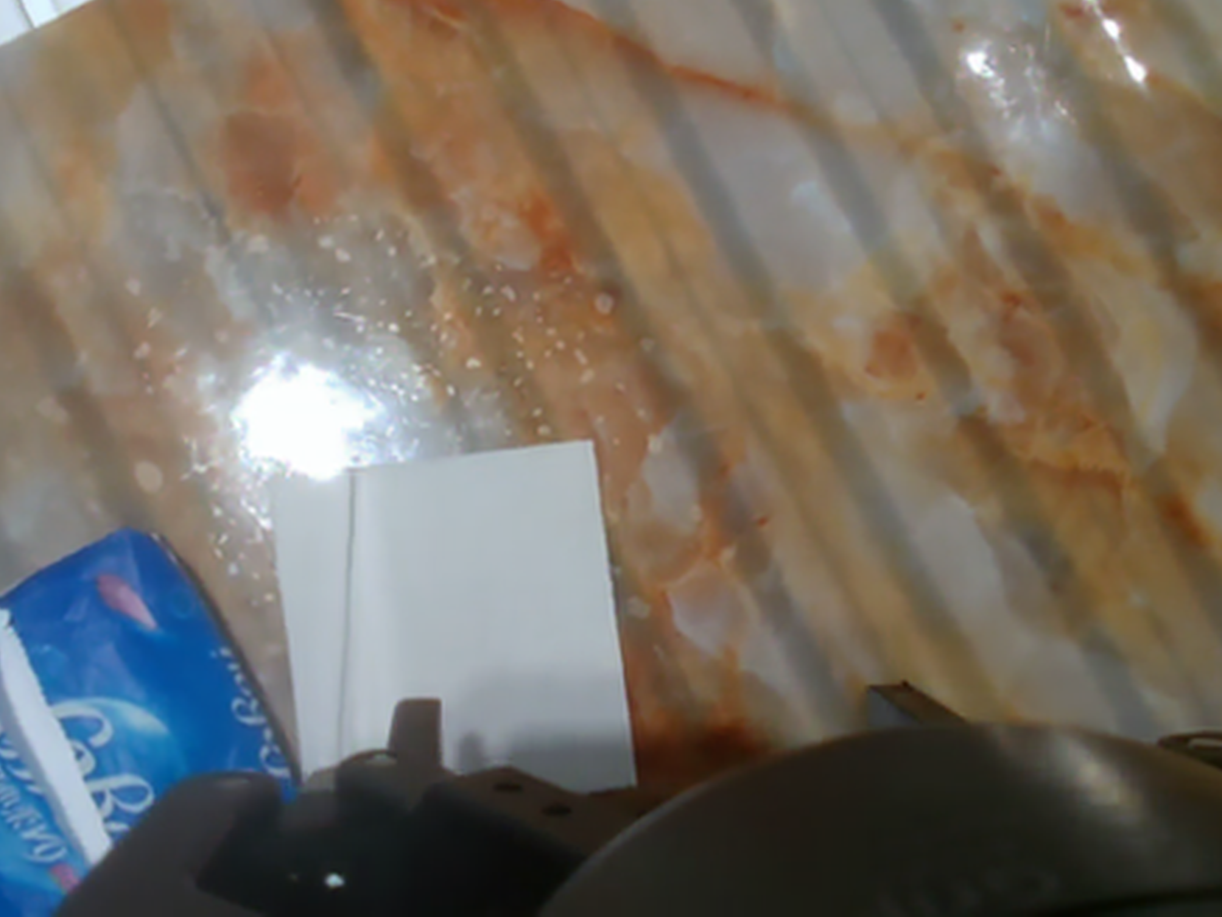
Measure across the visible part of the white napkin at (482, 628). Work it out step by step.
True size ≈ 10.9 cm
Edge pixels: (292, 653), (614, 612)
Size in pixels = sqrt((614 - 292)^2 + (653 - 612)^2) = 325 px
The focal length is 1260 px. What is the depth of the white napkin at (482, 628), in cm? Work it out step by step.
Depth = focal length * true size / size in pixels = 1260 * 10.9 / 325 = 42.3 cm
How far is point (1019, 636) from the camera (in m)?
0.430
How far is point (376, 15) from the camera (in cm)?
44.8
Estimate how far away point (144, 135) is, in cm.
44.1
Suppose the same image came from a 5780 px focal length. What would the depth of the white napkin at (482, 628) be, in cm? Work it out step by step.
Depth = focal length * true size / size in pixels = 5780 * 10.9 / 325 = 193.9 cm
